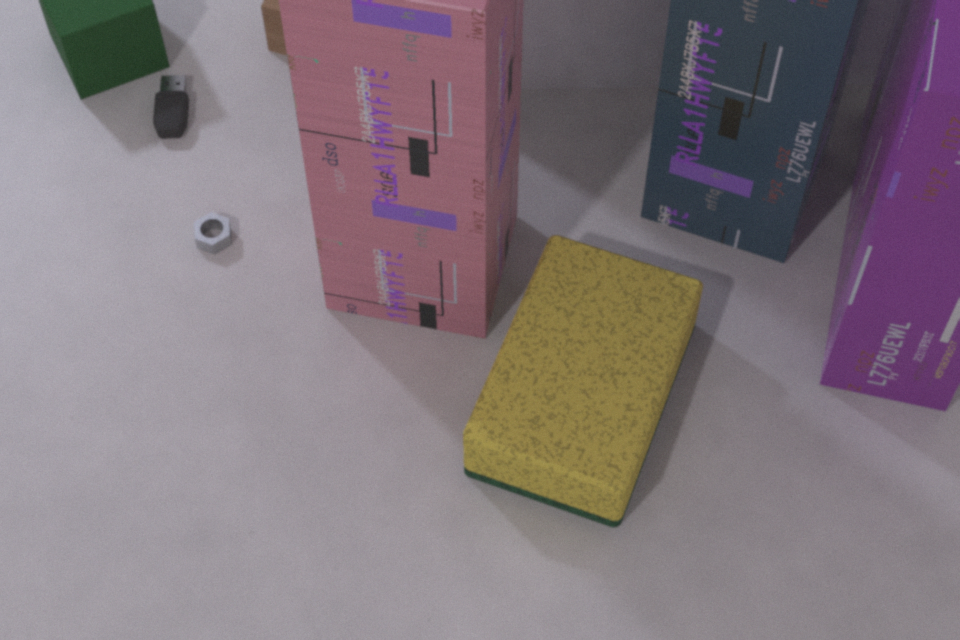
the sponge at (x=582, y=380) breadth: 0.073 meters
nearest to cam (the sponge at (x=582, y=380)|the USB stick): The sponge
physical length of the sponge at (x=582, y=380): 0.113 meters
